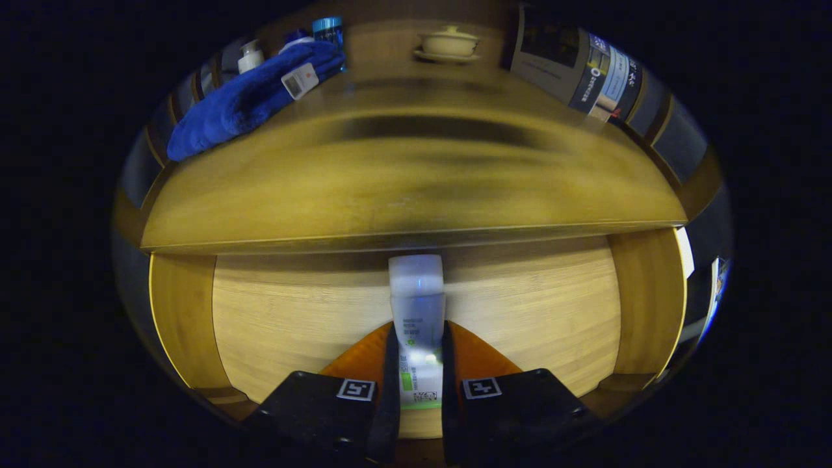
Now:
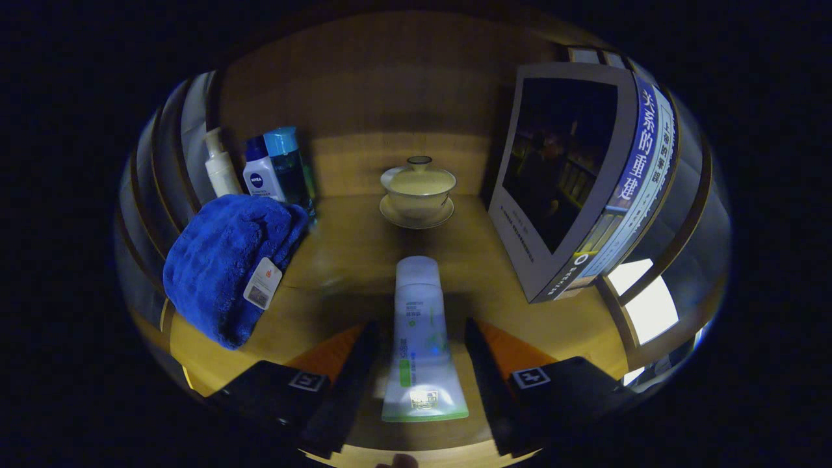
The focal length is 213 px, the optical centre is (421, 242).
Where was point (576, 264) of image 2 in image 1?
[594, 74]
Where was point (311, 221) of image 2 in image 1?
[342, 72]
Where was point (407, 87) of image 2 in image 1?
out of view
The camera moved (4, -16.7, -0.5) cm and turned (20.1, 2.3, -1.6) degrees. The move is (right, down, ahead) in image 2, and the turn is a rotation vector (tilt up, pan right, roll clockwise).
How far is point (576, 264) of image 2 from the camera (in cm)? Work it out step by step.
In image 1: (594, 74)
Lens distortion: too large to triangulate
Depth ≈ 14.6 cm
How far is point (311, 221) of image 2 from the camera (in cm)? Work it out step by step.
In image 1: (342, 72)
Lens distortion: too large to triangulate
Depth ≈ 27.0 cm
